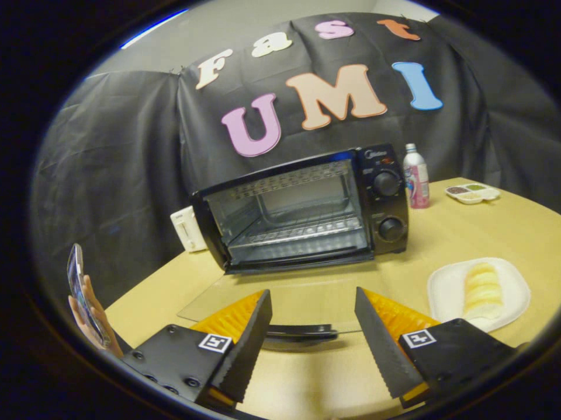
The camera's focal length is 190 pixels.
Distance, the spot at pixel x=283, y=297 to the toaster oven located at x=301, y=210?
Looks like 281 mm.

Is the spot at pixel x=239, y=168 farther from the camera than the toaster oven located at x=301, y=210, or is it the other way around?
The farther one is the spot at pixel x=239, y=168.

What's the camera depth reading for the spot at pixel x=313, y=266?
The spot at pixel x=313, y=266 sits about 300 mm away.

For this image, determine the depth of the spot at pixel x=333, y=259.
Around 286 mm.

